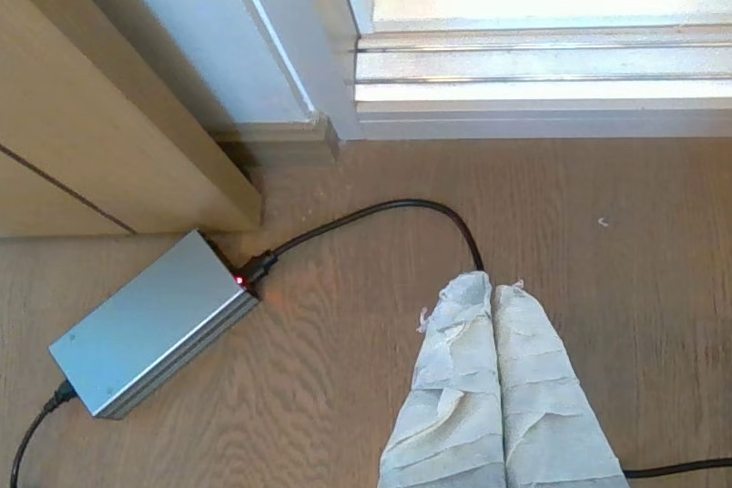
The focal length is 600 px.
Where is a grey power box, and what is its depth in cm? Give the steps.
Position in the image: (184, 300)
Endpoints: (76, 390), (226, 264)
Size in the image = sqrt((226 - 76)^2 + (390 - 264)^2) = 196 px
Real size: about 21.8 cm
Depth = focal length * real size / size in the image = 600 * 21.8 / 196 = 66.7 cm
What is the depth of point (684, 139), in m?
0.730
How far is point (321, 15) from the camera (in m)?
0.574
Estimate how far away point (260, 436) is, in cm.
69.1
